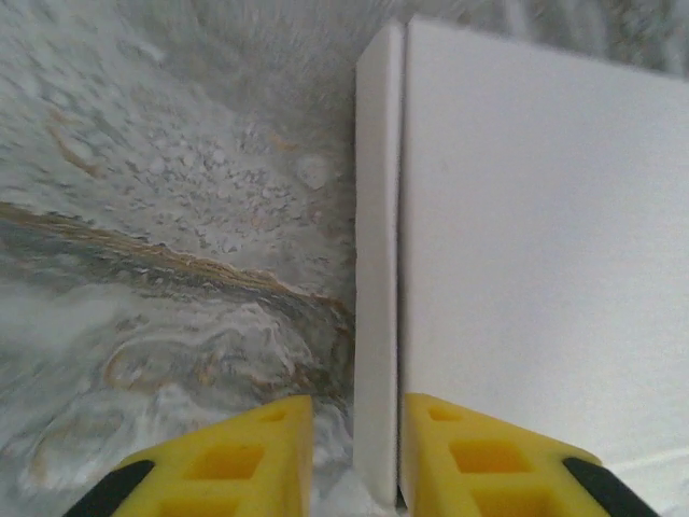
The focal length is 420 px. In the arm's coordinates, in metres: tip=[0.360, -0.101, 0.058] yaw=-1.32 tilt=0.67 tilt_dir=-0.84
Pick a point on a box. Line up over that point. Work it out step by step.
Box: pixel (538, 215)
Where the gripper would land: (267, 352)
Error right in the image ≈ 0.074 m
Error up in the image ≈ 0.042 m
Image right, in the arm's axes = (cos(yaw), sin(yaw)) = (cos(-1.32), sin(-1.32)) = (0.248, -0.969)
Image up, in the arm's axes = (-sin(yaw), cos(yaw)) = (0.969, 0.248)
Move = error right · image right + error up · image up = 0.074 · (0.248, -0.969) + 0.042 · (0.969, 0.248) = (0.059, -0.061) m
New position = tip + move = (0.360, -0.101) + (0.059, -0.061) = (0.419, -0.162) m
Distance to move = √(0.059² + (-0.061)²) = 0.085 m
Lined up before the move (within 0.02 m)? 0.085 ≥ 0.02, so no
